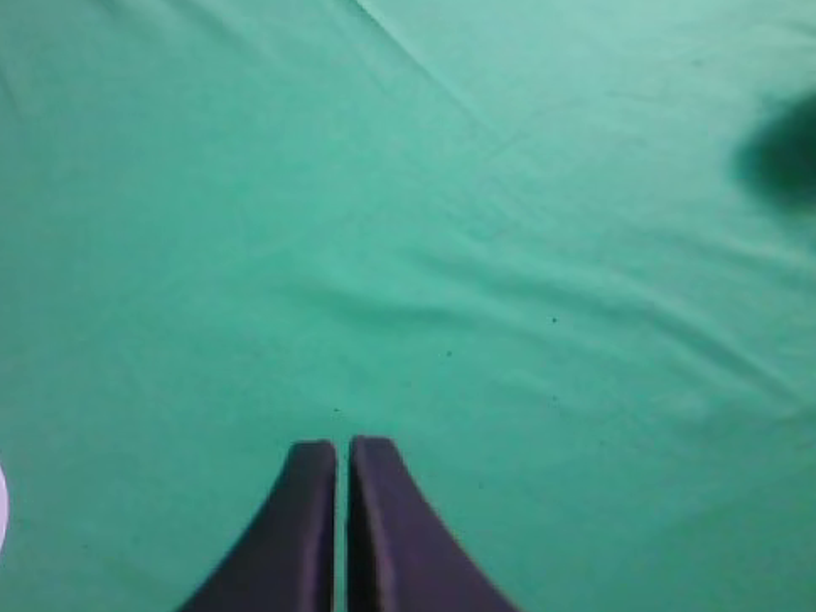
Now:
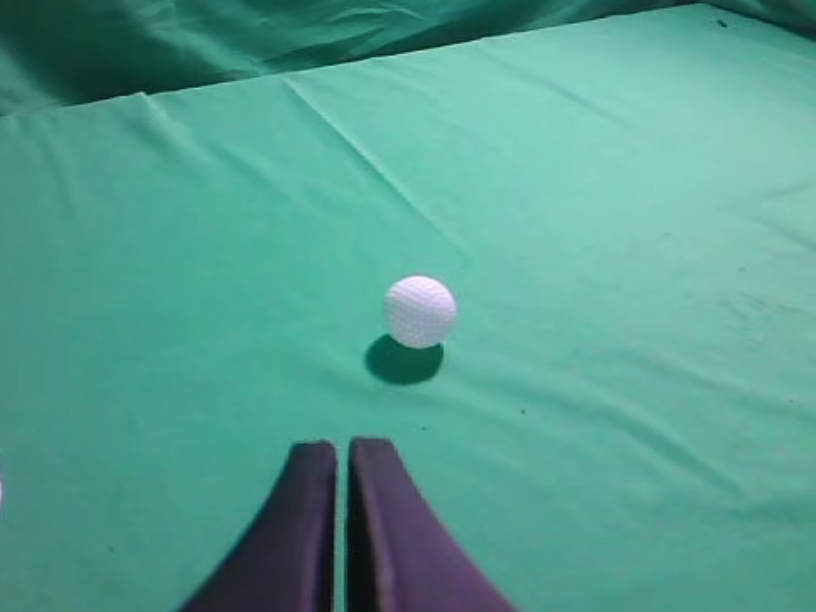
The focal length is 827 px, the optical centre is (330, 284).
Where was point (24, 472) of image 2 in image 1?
[26, 458]
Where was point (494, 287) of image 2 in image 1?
[509, 157]
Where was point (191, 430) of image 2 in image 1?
[197, 385]
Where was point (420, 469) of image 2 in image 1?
[449, 407]
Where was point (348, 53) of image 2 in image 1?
out of view
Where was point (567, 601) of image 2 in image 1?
[616, 548]
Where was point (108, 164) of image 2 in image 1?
[43, 28]
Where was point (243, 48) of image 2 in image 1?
out of view
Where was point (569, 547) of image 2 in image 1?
[614, 484]
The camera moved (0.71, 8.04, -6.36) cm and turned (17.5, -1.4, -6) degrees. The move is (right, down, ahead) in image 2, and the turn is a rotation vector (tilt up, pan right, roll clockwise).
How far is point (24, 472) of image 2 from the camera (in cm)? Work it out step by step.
In image 1: (26, 458)
Lens distortion: small
With the camera's turn undone = (26, 458) rotated by (-17.5, 1.4, 6) degrees = (-17, 708)
Disparity in y = 708 - 472 = 236 px
Pixels from centre = 708 - 284 = 424 px
Depth = (focal length * move down - pixels from centre * move ahead) / disparity = (827 * 8.04 - 424 * (-6.36)) / 236 = (6649.08 - (-2696.64)) / 236 = 9345.72 / 236 = 39.6 cm
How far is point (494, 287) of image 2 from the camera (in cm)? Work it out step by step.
In image 1: (509, 157)
Lens distortion: small
With the camera's turn undone = (509, 157) rotated by (-17.5, 1.4, 6) degrees = (530, 432)
Disparity in y = 432 - 287 = 145 px
Pixels from centre = 432 - 284 = 148 px
Depth = (focal length * move down - pixels from centre * move ahead) / disparity = (827 * 8.04 - 148 * (-6.36)) / 145 = (6649.08 - (-941.28)) / 145 = 7590.36 / 145 = 52.3 cm
